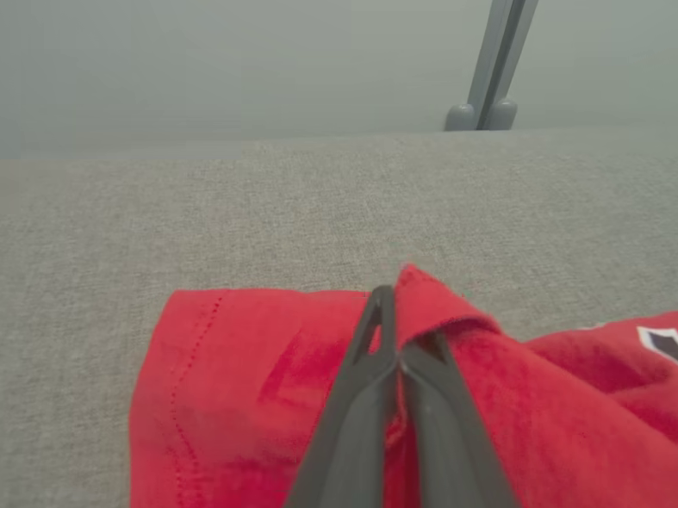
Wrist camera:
Operator: Of the spot at (3,488) and the spot at (406,348), which has the smaller depth?
Robot: the spot at (406,348)
Operator: In terms of distance from the camera, does the spot at (218,168) exceed the spot at (3,275)?
Robot: yes
Operator: how far is the spot at (3,275) from the spot at (320,133) in real life
Robot: 0.432 m
